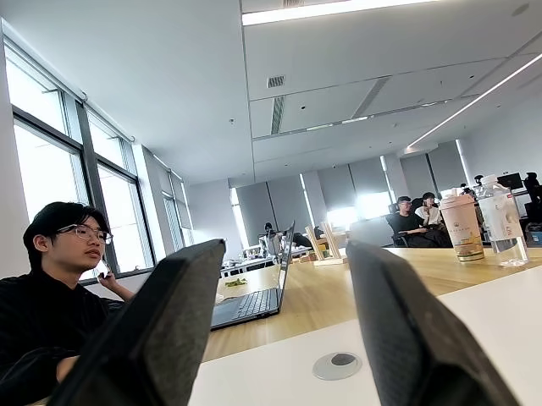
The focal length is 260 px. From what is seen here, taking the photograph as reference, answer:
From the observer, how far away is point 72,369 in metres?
0.05

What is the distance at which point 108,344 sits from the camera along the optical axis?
0.167 ft

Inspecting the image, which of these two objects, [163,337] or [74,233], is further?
[74,233]

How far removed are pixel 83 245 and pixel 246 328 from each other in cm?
67.3

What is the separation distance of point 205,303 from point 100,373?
34 millimetres

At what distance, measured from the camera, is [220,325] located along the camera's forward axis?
0.58 m

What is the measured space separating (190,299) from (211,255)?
0.056 ft

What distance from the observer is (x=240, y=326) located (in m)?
0.57

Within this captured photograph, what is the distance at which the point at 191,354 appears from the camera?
7.1 cm

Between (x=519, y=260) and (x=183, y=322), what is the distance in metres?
0.65

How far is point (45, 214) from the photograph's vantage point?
83.5 centimetres

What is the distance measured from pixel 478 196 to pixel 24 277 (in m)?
1.28

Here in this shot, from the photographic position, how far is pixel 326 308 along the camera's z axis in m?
0.56

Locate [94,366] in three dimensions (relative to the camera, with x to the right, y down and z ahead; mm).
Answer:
(-34, 27, 47)

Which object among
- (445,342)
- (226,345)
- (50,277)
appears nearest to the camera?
(445,342)

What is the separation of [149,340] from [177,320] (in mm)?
10

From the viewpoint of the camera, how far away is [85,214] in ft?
2.90

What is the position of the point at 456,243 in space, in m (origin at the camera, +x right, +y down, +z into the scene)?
(0.449, 0.057, 0.647)

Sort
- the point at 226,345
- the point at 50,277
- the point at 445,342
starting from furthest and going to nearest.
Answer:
the point at 50,277
the point at 226,345
the point at 445,342

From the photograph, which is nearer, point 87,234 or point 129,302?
point 129,302

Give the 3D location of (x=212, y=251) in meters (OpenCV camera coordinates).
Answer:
(-0.022, 0.010, 0.084)

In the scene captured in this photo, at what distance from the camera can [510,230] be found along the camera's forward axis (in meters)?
0.51

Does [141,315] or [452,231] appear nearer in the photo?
[141,315]
